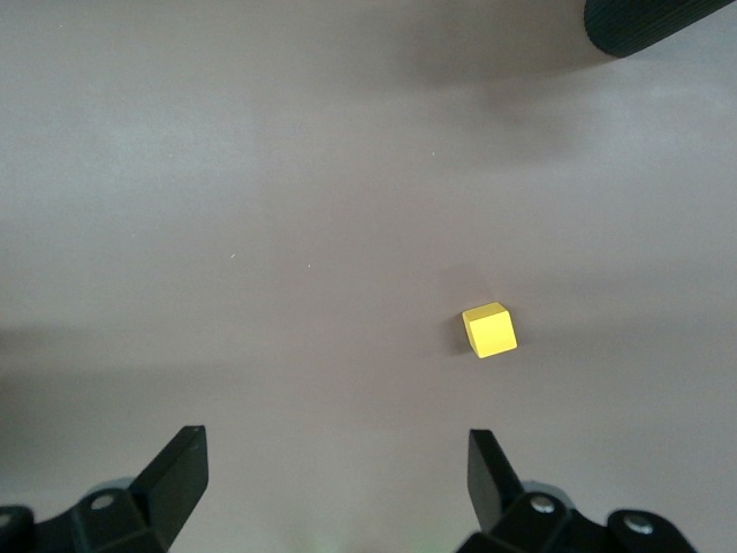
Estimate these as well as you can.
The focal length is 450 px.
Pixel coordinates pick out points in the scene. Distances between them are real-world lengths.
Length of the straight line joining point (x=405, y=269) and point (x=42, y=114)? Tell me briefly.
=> Approximately 49.2 cm.
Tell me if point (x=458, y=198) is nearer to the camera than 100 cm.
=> Yes.
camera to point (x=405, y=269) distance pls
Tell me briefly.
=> It's roughly 58.1 cm from the lens.
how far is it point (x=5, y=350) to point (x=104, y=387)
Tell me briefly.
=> The distance is about 14.1 cm.
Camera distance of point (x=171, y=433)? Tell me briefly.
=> Estimated at 62.9 cm.
